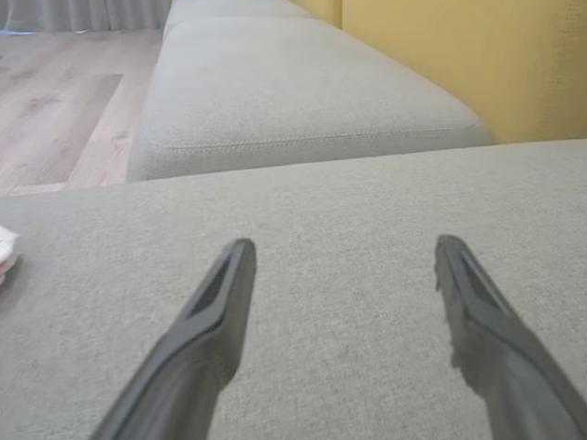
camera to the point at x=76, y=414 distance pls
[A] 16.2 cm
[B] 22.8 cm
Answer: B
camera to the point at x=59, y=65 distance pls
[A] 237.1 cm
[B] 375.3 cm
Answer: A
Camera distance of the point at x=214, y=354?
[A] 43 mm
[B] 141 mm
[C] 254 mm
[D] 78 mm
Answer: D
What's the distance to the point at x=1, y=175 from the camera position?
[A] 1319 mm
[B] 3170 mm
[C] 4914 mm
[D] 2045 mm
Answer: A
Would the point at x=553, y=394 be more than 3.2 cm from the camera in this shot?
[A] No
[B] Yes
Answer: B
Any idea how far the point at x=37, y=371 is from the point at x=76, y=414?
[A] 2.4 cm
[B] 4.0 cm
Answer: B
